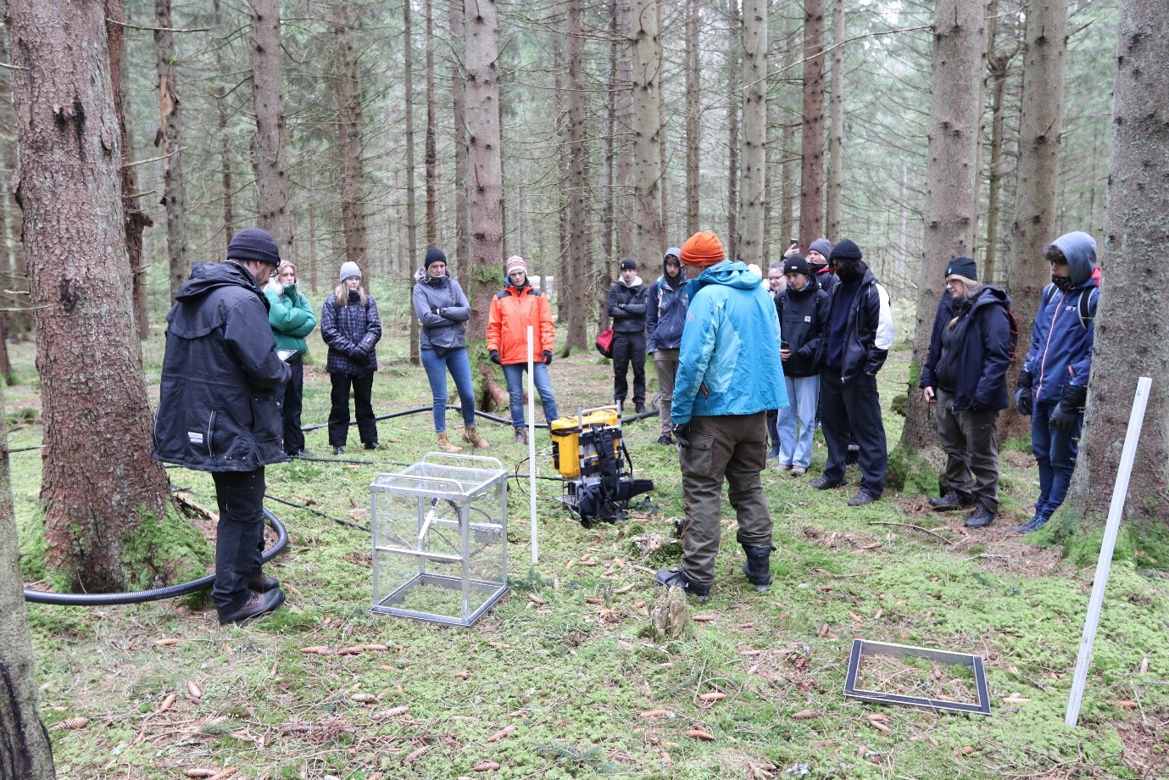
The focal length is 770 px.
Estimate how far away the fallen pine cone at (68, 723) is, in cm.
337.3
